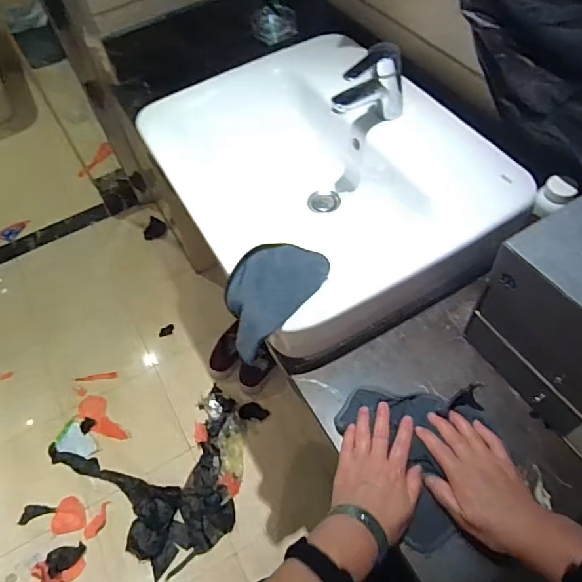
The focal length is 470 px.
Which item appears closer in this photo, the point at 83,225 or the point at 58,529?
the point at 58,529

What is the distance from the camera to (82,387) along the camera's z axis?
144.1 centimetres

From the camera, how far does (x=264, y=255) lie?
0.630 metres

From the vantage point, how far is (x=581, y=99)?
0.554 m

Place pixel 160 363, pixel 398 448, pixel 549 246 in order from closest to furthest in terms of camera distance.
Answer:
pixel 549 246 → pixel 398 448 → pixel 160 363

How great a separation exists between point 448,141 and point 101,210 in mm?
1533

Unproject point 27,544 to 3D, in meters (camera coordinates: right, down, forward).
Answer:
(-0.686, 0.662, 1.218)

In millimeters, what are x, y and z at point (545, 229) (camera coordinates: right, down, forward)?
(257, -62, 472)

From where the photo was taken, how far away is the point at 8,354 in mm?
1551

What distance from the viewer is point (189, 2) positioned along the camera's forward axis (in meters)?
1.013

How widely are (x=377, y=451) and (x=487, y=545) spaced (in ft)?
0.463

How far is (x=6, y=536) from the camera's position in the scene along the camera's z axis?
4.047ft

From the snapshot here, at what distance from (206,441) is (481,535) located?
964 mm

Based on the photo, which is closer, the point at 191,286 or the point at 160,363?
the point at 160,363

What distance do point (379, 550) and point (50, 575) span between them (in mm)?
1087

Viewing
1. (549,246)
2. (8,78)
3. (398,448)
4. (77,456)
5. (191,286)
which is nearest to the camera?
(549,246)

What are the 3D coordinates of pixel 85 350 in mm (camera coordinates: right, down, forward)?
(-670, 194, 1524)

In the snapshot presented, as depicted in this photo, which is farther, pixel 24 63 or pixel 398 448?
pixel 24 63

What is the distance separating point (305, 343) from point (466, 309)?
0.236 metres

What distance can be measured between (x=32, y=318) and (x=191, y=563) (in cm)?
98.9

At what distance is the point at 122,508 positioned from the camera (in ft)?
4.060

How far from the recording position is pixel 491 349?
0.595m

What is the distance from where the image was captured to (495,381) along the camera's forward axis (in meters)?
0.595
